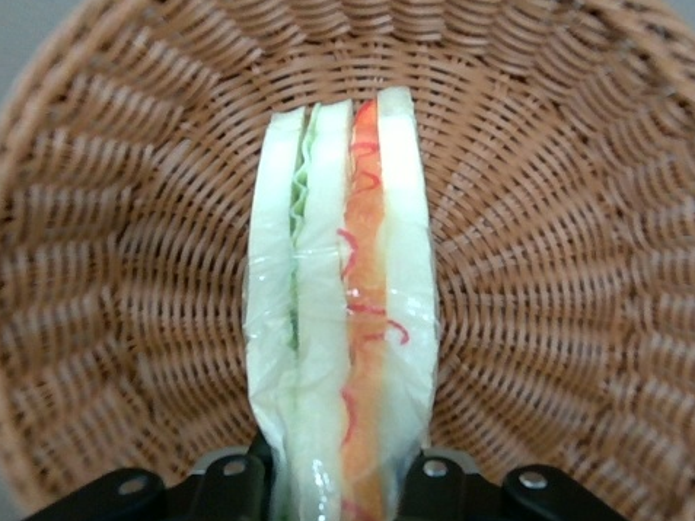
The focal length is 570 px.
Find the sandwich. Give the pixel, then the depth in centimetres. (340, 322), 14.2 centimetres
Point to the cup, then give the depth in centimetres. This photo doesn't show any cup.
Is it the round reddish-brown wicker basket near (602, 237) or the point at (351, 444) that's farther from the camera? It's the round reddish-brown wicker basket near (602, 237).
